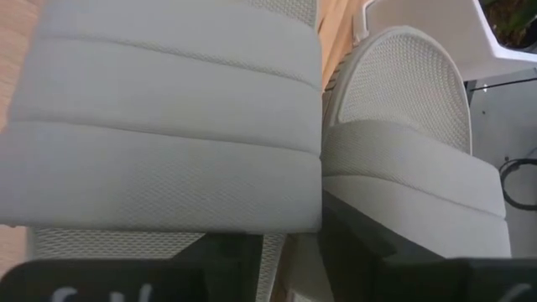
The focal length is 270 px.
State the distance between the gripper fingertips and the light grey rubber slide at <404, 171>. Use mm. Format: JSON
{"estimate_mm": 43}
